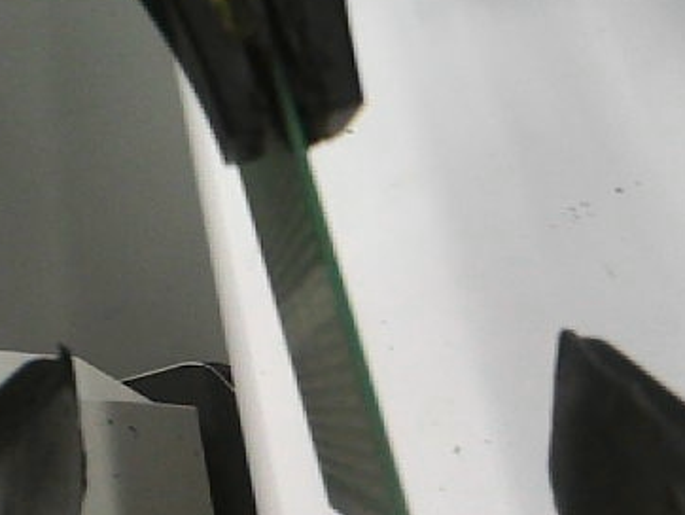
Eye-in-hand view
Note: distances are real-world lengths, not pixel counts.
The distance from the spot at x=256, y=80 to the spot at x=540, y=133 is 24 cm.
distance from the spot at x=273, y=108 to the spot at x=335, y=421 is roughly 5 cm
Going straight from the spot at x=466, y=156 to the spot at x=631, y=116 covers 6 cm.
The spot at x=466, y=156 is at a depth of 33 cm.
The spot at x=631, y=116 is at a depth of 33 cm.
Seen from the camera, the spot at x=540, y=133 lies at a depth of 33 cm.
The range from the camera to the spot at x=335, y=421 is 13 cm.
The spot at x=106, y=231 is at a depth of 125 cm.
